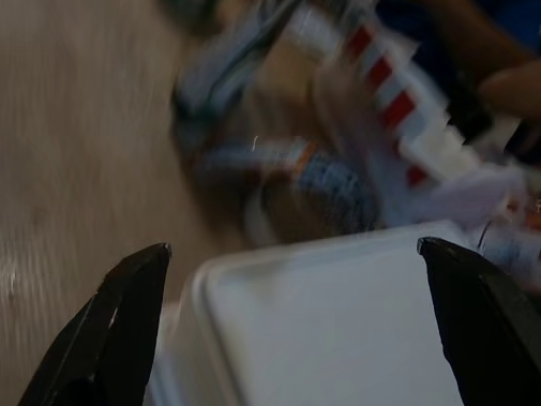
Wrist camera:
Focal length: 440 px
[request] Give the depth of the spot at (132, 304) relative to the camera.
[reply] That's 3.3 in.
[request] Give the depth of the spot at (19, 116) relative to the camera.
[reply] That's 9.6 in.
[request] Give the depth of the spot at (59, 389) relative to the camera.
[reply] That's 2.5 in.
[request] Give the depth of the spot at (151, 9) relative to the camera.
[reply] That's 14.9 in.
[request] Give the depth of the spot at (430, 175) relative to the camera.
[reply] That's 13.4 in.
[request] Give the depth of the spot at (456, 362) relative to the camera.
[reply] That's 3.6 in.
